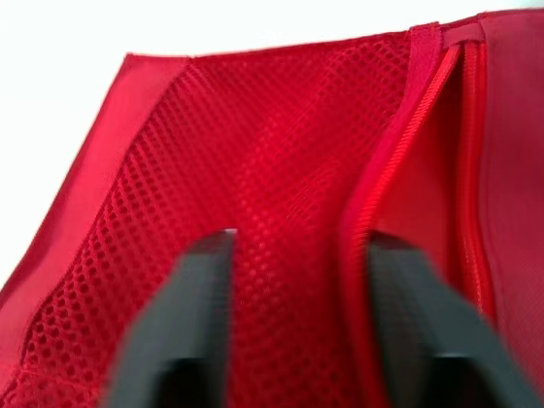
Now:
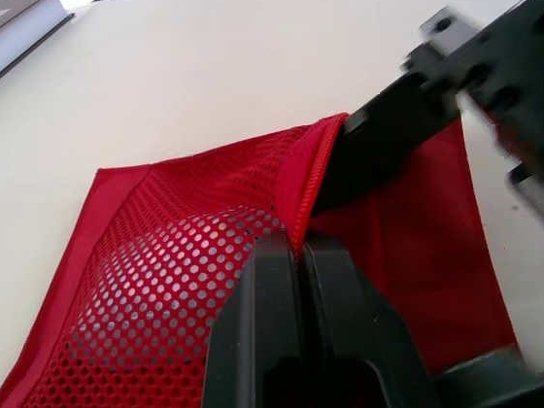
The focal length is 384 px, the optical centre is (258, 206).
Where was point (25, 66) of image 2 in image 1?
out of view
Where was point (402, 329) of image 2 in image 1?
on the gripper
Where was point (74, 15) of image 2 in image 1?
out of view
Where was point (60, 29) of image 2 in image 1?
out of view
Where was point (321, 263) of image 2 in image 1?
on the gripper
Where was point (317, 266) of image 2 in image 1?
on the gripper
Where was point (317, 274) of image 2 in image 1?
on the gripper
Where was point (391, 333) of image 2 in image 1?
on the gripper
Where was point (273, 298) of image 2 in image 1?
on the gripper
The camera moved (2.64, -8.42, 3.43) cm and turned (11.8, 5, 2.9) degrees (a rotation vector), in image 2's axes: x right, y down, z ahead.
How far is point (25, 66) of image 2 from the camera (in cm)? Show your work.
Same point in image 1: out of view, so can't triangulate
Estimated depth ≈ 41.9 cm
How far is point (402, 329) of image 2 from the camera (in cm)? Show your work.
Same point in image 1: it moves with the camera, so can't triangulate
Estimated depth ≈ 6.2 cm
